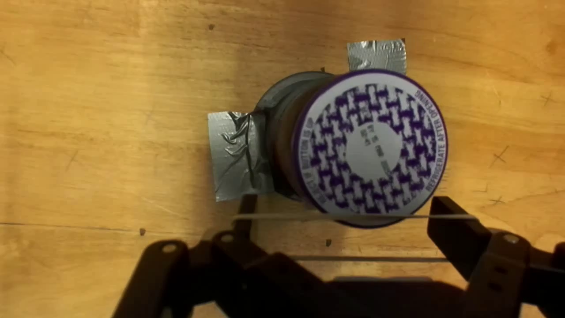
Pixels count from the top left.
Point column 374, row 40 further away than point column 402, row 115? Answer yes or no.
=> yes
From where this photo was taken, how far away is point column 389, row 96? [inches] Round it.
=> 5 inches
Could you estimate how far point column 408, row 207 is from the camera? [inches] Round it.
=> 5 inches
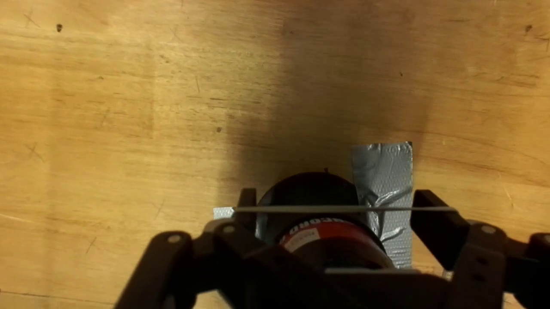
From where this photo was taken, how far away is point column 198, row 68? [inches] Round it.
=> 10 inches
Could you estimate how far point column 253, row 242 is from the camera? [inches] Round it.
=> 4 inches
